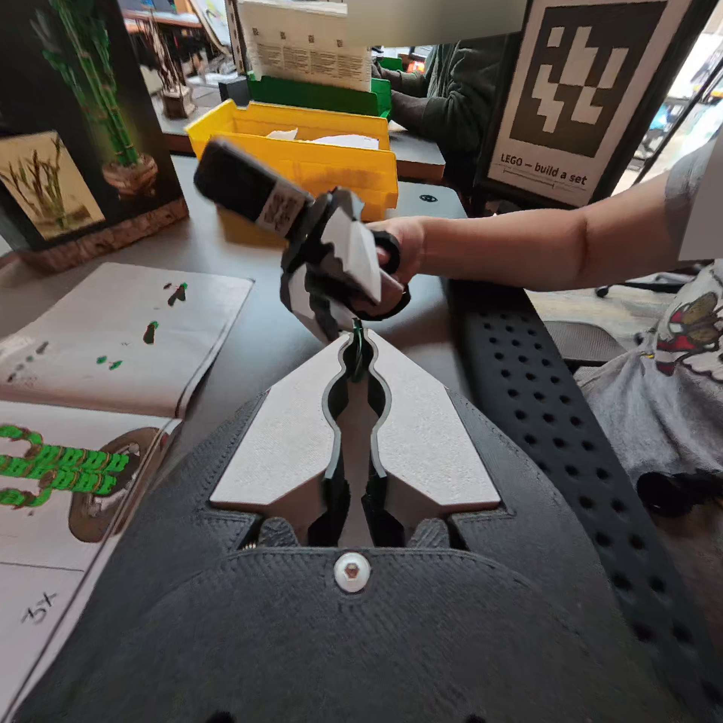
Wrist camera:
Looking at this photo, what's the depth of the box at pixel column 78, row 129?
30.6 cm
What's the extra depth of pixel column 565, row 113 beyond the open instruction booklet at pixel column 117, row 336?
17.8 cm
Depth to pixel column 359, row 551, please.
5.3 cm
